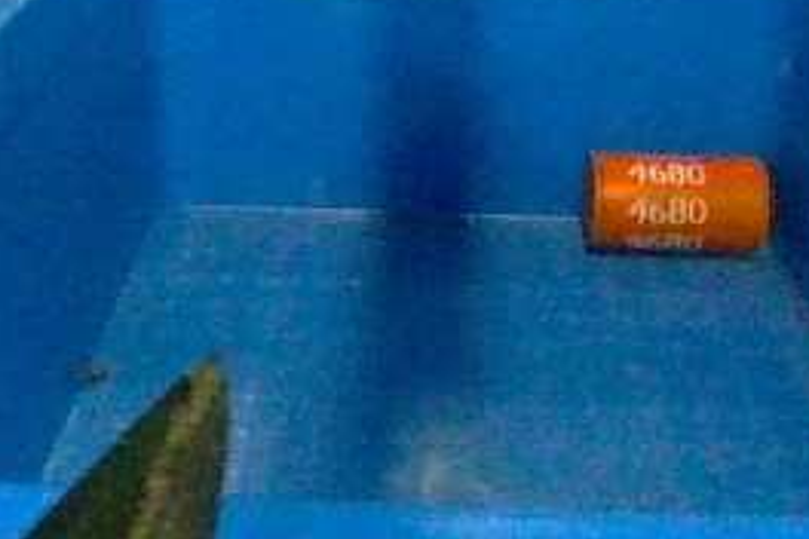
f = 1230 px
Does the large blue crate at (139, 124) fall inside the right half of the frame?
no
Taking x to grow rightward, would the offset dx = x_object - x_centre for the orange cap at (651, 206) be negative or positive?
positive
